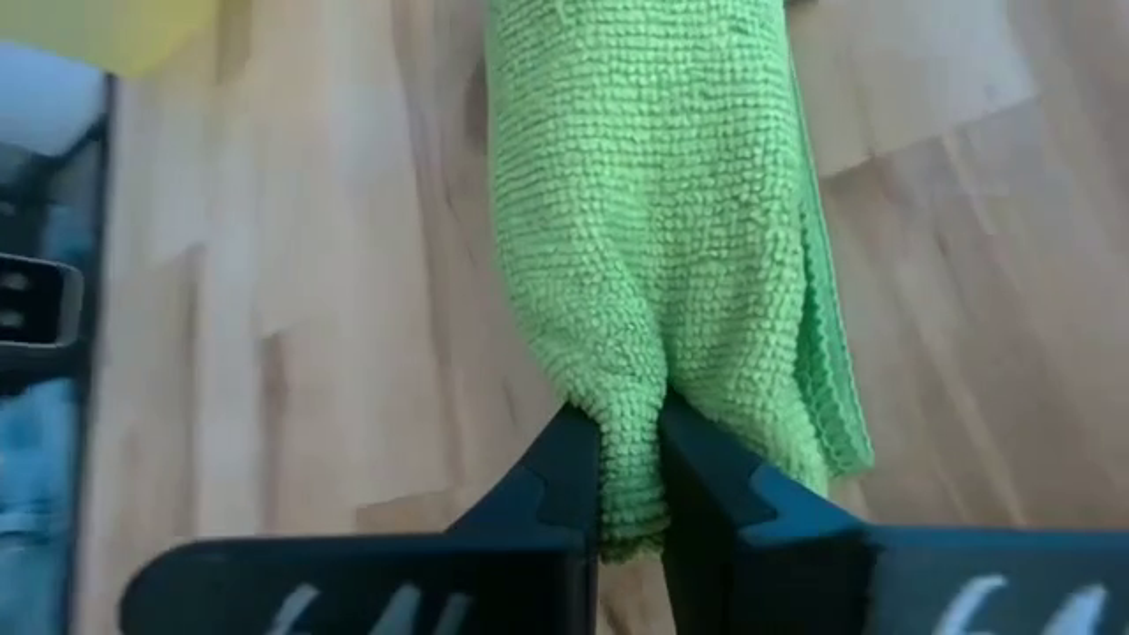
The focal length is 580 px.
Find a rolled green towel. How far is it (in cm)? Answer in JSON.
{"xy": [653, 230], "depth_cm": 9.6}
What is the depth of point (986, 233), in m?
0.081
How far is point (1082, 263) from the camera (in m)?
0.075
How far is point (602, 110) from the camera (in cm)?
9.6
